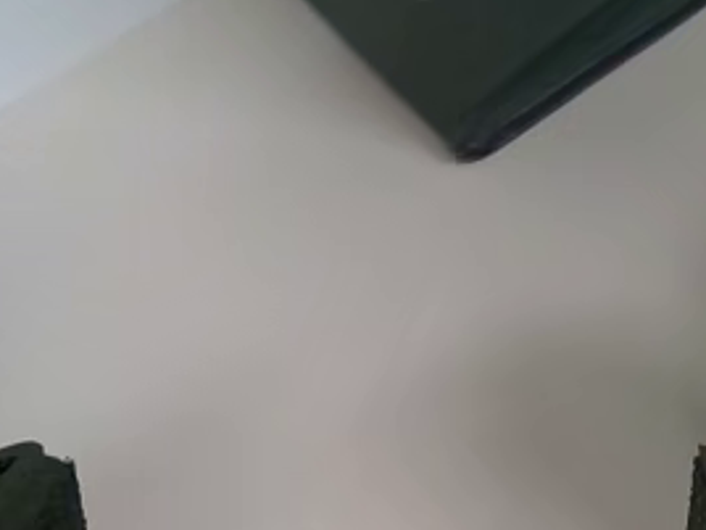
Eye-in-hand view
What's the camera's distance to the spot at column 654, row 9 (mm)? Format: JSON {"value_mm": 379}
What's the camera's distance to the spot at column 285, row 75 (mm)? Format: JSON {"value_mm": 407}
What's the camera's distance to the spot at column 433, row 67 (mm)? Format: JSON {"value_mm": 357}
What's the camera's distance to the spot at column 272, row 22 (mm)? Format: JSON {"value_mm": 419}
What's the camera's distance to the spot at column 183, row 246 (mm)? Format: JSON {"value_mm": 379}
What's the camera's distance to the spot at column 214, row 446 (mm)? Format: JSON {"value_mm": 344}
